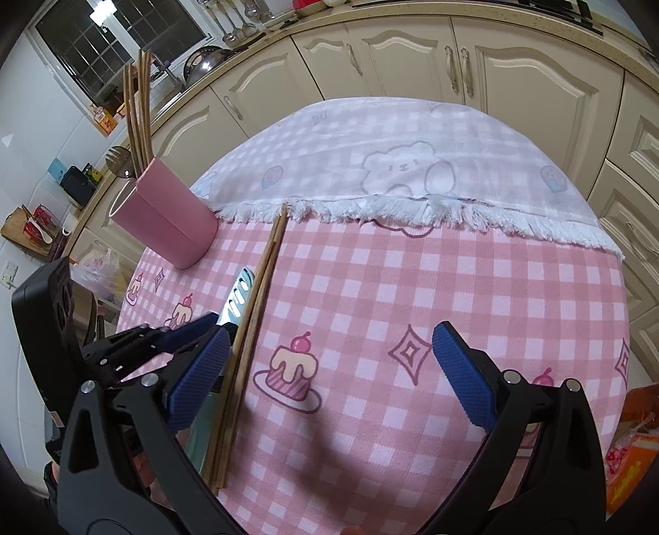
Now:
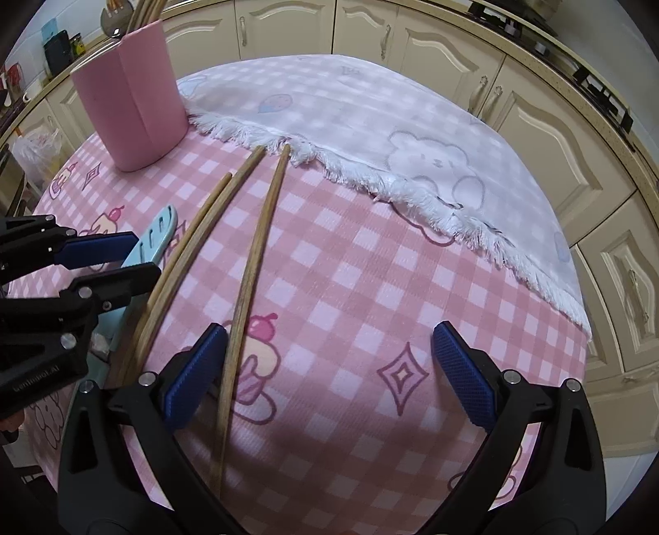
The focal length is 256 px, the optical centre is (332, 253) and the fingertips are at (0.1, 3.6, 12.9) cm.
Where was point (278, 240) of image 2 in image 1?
[299, 281]
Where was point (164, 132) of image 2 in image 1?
[200, 232]
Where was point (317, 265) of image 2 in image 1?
[329, 289]
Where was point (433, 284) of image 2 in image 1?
[421, 271]
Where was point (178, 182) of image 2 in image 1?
[224, 264]
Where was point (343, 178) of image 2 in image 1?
[333, 217]
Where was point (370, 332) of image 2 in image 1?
[376, 325]
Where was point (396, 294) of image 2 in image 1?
[391, 290]
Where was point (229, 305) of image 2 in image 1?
[278, 335]
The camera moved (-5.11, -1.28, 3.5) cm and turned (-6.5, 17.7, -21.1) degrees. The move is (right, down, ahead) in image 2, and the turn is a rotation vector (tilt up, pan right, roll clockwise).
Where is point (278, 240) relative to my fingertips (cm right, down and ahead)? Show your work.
Match in image 1: (299, 281)
Lens distortion: small
Corrected for the turn = (299, 281) rotated by (6.5, -17.7, 21.1) degrees = (211, 223)
Shift in x = 211 − 278 = -67 px
Pixels from centre = 211 − 332 = -121 px
Depth = (focal length × move right − pixels from centre × move ahead) ÷ shift = (256 × (-5.11) − (-121) × 3.5) ÷ (-67) = (-1308.16 − (-423.5)) ÷ (-67) = -884.66 ÷ (-67) = 13.2 cm
Right of the camera = (x − centre x) × depth ÷ focal length = (278 − 332) × 13.2 ÷ 256 = -2.8 cm
Down from the camera = (y − centre y) × depth ÷ focal length = (240 − 253) × 13.2 ÷ 256 = -0.7 cm
Offset = (right, down, depth) − fingertips = (-2.8, -0.7, 13.2) − (0.1, 3.6, 12.9) = (-2.9, -4.3, 0.3) cm
Between the fingers? no
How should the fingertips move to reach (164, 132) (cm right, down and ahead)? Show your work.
Match in image 1: (200, 232)
Lens distortion: too large to triangulate
Estimated depth ≈ 15.0 cm
Right of the camera ≈ -13.1 cm
Down from the camera ≈ -9.5 cm
Offset = (right, down, depth) − fingertips = (-13.1, -9.5, 15.0) − (0.1, 3.6, 12.9) = (-13.2, -13.1, 2.1) cm
Between the fingers? no
